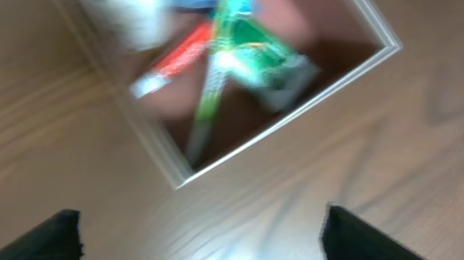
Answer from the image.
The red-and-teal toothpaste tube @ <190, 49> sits 0.237 m from the gripper's fingertips.
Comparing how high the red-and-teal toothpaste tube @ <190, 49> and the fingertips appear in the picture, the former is higher.
